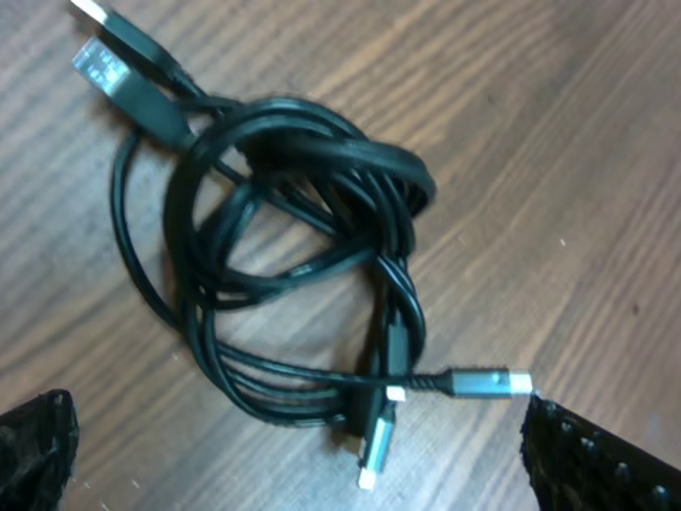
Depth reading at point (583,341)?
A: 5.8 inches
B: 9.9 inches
B

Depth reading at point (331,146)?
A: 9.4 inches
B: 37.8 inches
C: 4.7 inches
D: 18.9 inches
C

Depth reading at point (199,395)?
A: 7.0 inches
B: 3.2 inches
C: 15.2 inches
A

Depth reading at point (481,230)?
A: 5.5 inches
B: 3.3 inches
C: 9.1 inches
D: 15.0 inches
C

